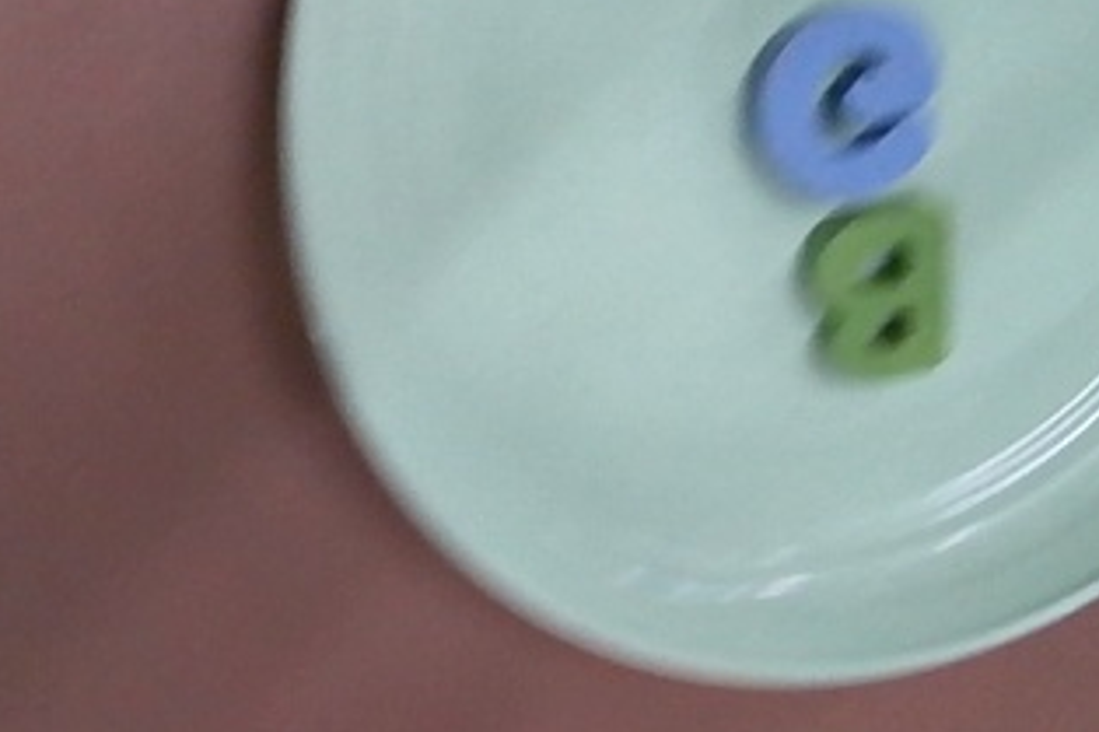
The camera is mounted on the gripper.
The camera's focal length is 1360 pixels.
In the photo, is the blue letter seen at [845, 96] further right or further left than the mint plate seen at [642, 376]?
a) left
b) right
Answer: b
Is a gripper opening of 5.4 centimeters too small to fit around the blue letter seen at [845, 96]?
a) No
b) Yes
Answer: a
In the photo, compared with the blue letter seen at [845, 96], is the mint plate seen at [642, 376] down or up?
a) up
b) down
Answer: b
